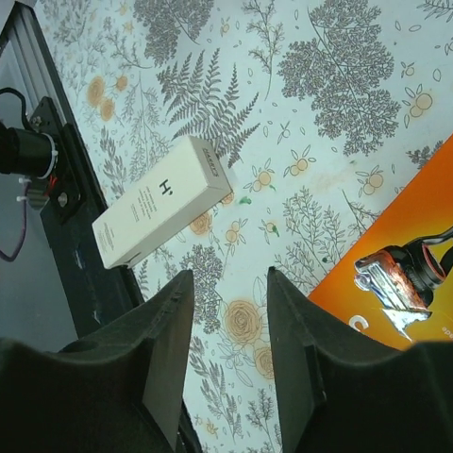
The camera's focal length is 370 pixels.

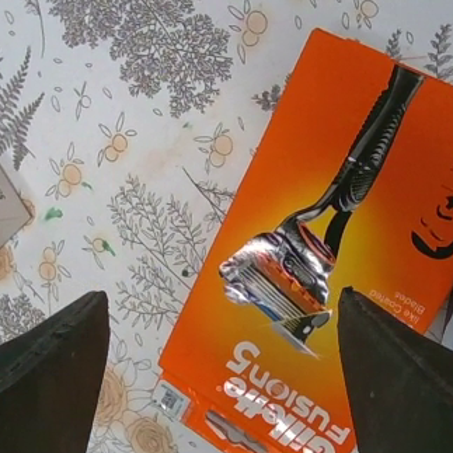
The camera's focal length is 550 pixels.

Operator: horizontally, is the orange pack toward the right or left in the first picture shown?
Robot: Right.
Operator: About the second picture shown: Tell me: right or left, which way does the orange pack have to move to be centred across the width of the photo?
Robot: Left.
